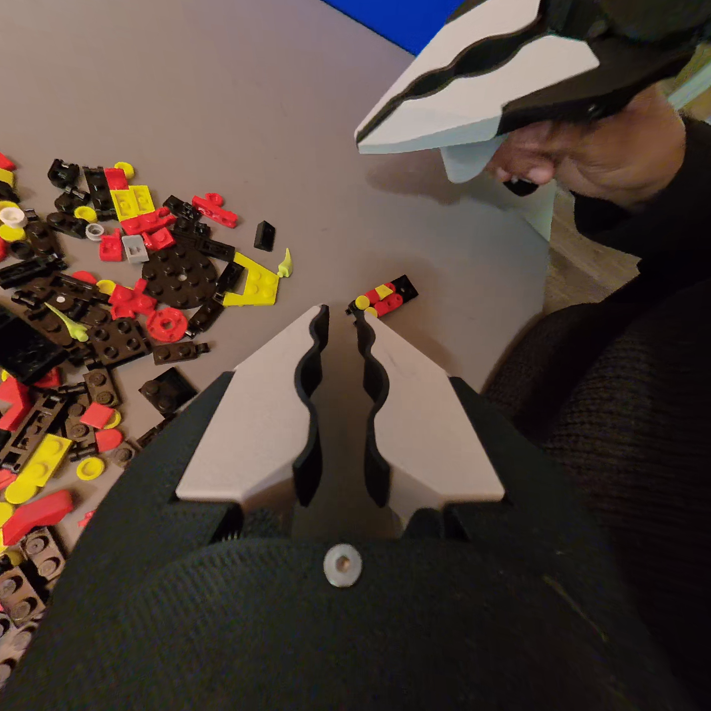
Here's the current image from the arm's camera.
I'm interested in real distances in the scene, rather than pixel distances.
- Give an estimate of the distance between pixel (54, 491) and pixel (707, 297). No need to be exact. Answer in a sentence.
- The vector from pixel (54, 491) to pixel (707, 297) has a length of 0.31 m.
- Can you tell if pixel (445, 473) is closer to the camera than pixel (54, 491)? Reply YES or NO.
- YES
- depth from camera for pixel (50, 593)
No need to be exact. Tell me briefly.
- Pixel (50, 593) lies at roughly 0.11 m from the camera.
